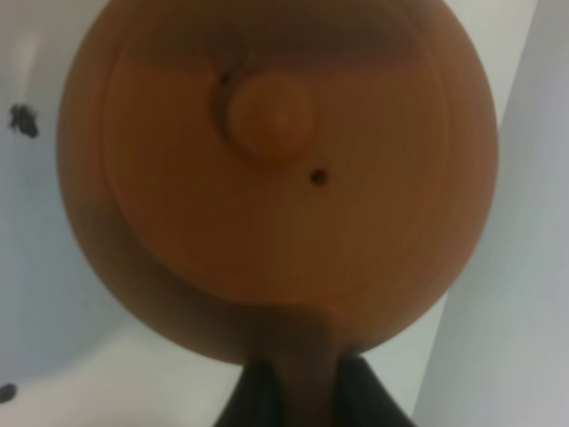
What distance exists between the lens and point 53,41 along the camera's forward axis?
169mm

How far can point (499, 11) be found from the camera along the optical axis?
0.361m

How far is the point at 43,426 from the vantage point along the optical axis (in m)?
0.214

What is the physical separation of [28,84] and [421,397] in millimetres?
412

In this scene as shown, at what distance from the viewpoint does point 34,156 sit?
0.581ft

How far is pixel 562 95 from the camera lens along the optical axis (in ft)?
1.303

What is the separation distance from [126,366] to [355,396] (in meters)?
0.157

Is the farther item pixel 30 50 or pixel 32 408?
pixel 32 408

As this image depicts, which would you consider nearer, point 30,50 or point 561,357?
point 30,50

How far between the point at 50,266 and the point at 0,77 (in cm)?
6.0

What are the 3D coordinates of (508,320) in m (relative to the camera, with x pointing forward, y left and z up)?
(0.442, -0.155, -0.074)

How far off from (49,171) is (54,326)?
0.174ft

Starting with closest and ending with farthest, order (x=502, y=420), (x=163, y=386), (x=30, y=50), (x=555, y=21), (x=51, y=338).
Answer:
1. (x=30, y=50)
2. (x=51, y=338)
3. (x=163, y=386)
4. (x=555, y=21)
5. (x=502, y=420)

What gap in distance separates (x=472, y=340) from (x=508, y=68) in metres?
0.193

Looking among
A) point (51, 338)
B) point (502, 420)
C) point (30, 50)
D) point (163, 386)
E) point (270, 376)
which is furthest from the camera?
point (502, 420)

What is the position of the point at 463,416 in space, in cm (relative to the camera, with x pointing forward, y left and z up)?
(47.7, -13.4, -15.2)

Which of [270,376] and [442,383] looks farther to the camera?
[442,383]

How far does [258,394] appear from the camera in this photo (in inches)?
3.91

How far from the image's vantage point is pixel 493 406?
0.460m

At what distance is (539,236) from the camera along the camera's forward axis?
0.419 m

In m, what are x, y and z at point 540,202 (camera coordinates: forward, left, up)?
(0.417, -0.166, 0.007)

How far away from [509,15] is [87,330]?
11.60 inches

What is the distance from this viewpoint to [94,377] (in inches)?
8.82
